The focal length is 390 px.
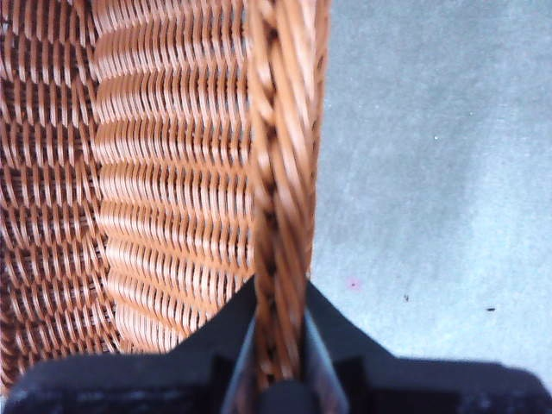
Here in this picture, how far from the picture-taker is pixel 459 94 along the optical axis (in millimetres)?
261

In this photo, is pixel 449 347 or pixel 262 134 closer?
pixel 262 134

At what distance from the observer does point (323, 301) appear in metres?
0.106

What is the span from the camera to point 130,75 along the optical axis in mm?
217

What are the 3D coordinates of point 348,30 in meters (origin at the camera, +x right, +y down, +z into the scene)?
(0.046, -0.125, 0.278)

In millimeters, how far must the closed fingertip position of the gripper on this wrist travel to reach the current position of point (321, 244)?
159

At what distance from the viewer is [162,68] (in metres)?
0.201

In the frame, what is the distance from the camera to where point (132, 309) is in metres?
0.235

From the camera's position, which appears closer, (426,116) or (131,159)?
(131,159)

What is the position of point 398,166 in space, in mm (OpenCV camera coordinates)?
(82, -28, 274)

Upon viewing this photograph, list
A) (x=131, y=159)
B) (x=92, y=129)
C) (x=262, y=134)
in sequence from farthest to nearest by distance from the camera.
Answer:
(x=92, y=129) → (x=131, y=159) → (x=262, y=134)

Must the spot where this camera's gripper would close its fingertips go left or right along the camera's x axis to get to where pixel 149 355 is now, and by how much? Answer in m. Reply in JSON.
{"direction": "left", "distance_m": 0.020}

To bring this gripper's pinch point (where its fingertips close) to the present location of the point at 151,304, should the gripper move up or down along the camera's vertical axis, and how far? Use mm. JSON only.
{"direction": "down", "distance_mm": 31}

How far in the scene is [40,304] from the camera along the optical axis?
23.5cm

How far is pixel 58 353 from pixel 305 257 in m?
0.212

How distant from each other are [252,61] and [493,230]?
9.04 inches

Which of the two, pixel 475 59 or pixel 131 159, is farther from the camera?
pixel 475 59

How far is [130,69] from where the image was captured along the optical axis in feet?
0.709

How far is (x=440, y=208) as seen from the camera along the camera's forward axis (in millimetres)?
268

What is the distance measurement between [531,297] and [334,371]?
0.248 metres

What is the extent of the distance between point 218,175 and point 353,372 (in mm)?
140

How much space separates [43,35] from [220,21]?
121 mm

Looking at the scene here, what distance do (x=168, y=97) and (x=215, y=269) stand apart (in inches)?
3.60

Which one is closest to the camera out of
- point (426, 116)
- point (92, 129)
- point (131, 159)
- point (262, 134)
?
point (262, 134)

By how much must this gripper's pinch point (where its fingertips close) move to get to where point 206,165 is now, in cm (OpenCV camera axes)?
(-3.7, -4.6, 5.4)

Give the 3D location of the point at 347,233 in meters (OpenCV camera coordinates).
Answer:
(0.047, 0.020, 0.285)

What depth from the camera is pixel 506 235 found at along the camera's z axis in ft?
0.846
